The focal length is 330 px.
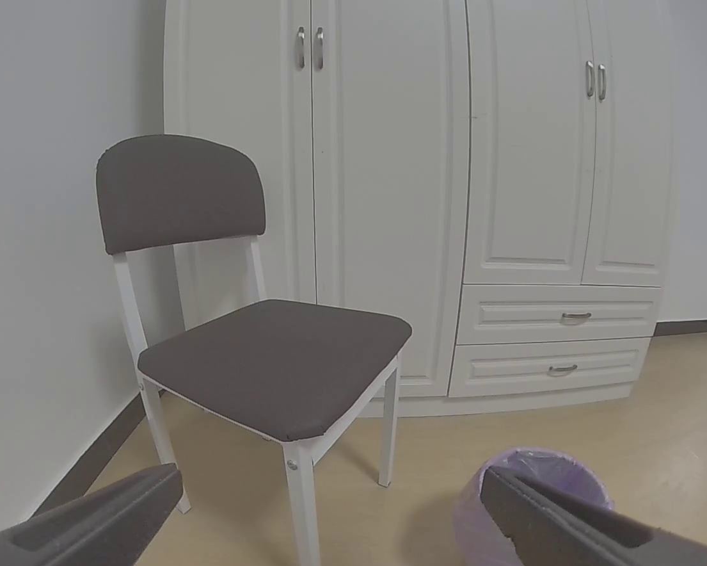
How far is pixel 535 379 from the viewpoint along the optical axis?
98.4cm

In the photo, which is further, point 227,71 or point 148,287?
point 148,287

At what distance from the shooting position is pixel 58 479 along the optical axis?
0.527 meters

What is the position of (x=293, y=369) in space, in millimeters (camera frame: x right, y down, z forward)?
(-83, 119, 446)

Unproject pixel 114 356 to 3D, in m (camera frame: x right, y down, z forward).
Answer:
(-0.713, 0.212, 0.829)

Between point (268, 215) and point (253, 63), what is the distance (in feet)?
1.298

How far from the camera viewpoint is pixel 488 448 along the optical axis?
86.0 cm

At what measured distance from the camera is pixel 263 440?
88.9cm

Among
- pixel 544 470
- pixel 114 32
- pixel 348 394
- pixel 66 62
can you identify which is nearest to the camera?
pixel 348 394

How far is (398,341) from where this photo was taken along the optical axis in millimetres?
571

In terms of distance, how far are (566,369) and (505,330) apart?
302 mm

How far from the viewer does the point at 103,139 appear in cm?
77.1

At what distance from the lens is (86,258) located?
0.730 meters

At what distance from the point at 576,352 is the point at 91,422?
4.864ft

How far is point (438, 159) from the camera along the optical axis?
0.812 meters

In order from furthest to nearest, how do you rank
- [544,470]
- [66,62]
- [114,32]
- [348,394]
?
[114,32]
[66,62]
[544,470]
[348,394]

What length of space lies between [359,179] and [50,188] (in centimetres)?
76.4

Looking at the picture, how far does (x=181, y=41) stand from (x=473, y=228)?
92.0 centimetres

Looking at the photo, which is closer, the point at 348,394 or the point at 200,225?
the point at 348,394

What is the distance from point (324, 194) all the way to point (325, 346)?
446 millimetres

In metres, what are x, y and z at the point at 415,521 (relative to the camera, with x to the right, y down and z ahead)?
(0.147, 0.528, 0.629)

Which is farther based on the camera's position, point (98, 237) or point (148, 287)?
point (148, 287)

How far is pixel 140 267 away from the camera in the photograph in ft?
3.135
